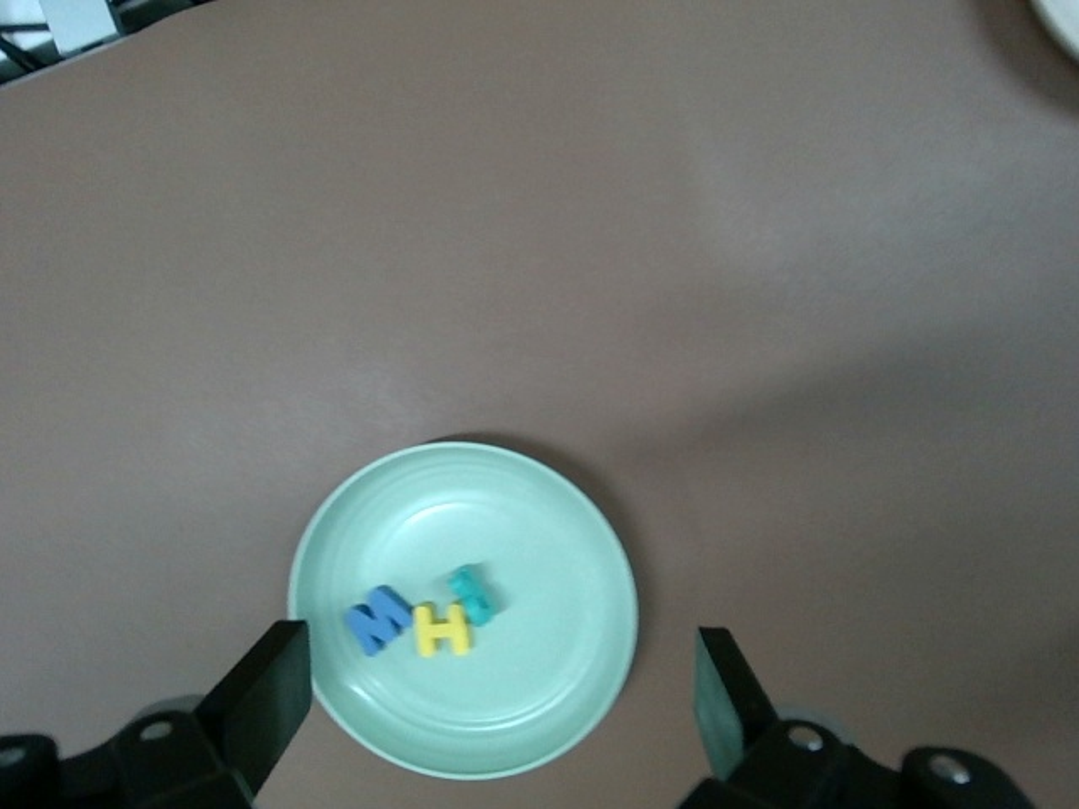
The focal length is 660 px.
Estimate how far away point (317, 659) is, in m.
0.388
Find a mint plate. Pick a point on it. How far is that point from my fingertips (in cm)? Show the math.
Where the fingertips would meet: pixel (503, 658), depth: about 16.4 cm
Mint plate: pixel (523, 675), depth: about 39.1 cm
Ahead = object depth - fingertip depth = 39.1 - 16.4 = 22.7 cm
Right of the fingertips: about -0.2 cm
Down from the fingertips: about 9.6 cm
Straight-line distance = sqrt(ahead^2 + right^2 + down^2) = sqrt(22.7^2 + (-0.2)^2 + 9.6^2) = 24.6 cm
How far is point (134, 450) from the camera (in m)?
0.407
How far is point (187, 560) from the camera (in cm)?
41.0
